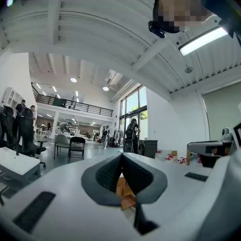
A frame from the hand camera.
Which is farther out, point 163,104 or point 180,143?
point 163,104
What is the Euclidean distance between point 167,82 and point 173,150 (centimeters)? A rough figure will do.
229 centimeters
Give me the range from the camera to point 142,76. Answer in centimeters. A rough figure will do.
158 centimeters
What is the Euclidean distance between point 163,104 and point 180,143 (centimeters)? A rough figure will do.
166 centimeters
